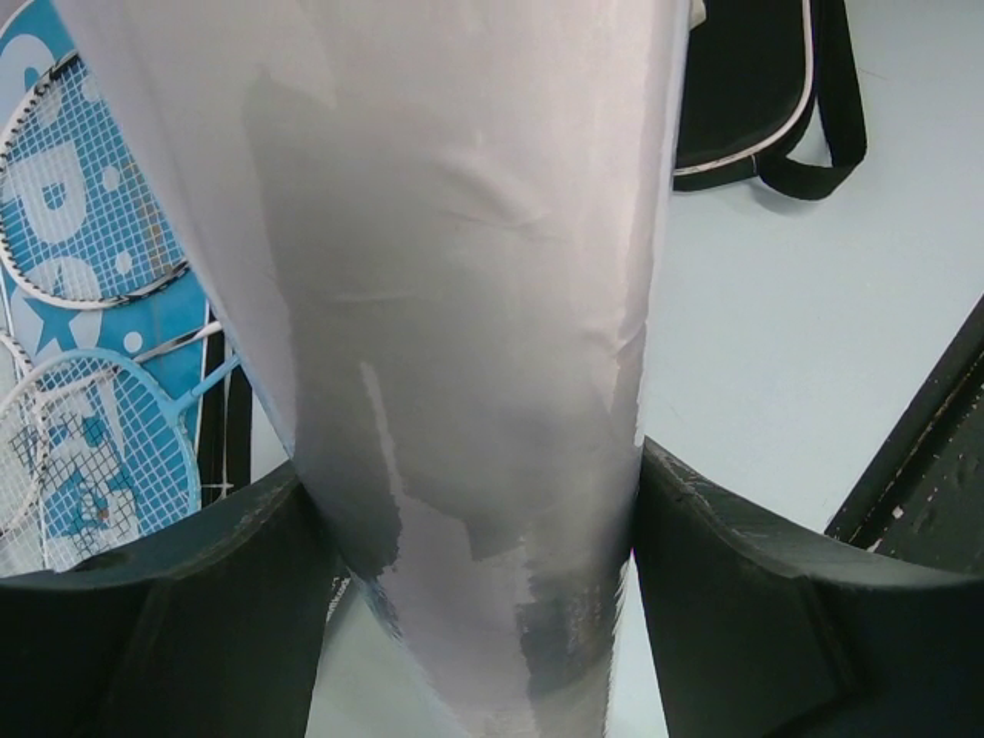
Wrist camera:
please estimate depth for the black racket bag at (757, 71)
306 millimeters.
